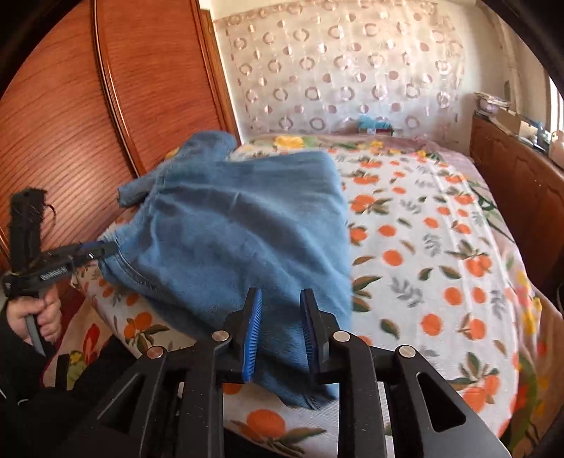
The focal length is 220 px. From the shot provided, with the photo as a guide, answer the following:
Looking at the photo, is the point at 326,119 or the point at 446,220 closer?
the point at 446,220

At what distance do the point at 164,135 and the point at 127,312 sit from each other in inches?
37.50

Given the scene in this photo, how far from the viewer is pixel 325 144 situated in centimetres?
122.7

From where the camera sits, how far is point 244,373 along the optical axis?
6.5 cm

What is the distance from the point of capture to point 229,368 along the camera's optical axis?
0.216 ft

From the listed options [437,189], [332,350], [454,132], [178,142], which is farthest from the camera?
[454,132]

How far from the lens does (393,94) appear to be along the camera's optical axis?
4.743 feet

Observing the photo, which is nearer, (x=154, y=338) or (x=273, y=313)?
(x=273, y=313)

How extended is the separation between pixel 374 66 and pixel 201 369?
86.12 inches

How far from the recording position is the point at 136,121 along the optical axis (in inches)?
27.14

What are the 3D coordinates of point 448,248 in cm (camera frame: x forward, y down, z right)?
(18.2, 0.8, 17.8)

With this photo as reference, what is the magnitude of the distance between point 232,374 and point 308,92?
221.5cm

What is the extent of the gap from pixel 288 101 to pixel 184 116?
4.281 feet

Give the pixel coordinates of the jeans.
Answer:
(229,229)

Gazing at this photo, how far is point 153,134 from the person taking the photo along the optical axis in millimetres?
791

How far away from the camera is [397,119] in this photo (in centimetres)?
159.2

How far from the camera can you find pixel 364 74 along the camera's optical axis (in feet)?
4.68

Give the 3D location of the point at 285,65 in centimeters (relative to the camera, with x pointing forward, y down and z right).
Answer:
(158.2, -164.6, 5.1)
